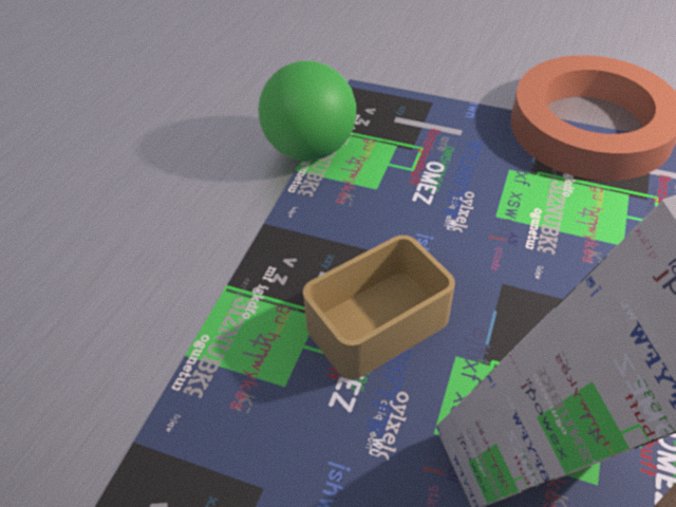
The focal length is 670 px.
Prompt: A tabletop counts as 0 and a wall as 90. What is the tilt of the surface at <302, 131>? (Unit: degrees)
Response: about 76°

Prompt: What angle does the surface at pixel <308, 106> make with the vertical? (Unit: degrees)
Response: about 41°

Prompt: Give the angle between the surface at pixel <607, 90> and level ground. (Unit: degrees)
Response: about 90°

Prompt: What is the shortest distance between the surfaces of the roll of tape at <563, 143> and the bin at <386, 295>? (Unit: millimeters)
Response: about 140 millimeters

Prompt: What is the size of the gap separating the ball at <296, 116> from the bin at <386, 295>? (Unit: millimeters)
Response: about 95 millimeters

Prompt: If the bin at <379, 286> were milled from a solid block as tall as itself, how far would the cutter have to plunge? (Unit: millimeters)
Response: about 30 millimeters

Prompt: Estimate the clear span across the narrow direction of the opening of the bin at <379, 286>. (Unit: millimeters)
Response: about 42 millimeters

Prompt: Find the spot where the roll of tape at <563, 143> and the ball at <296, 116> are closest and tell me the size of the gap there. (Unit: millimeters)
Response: about 116 millimeters

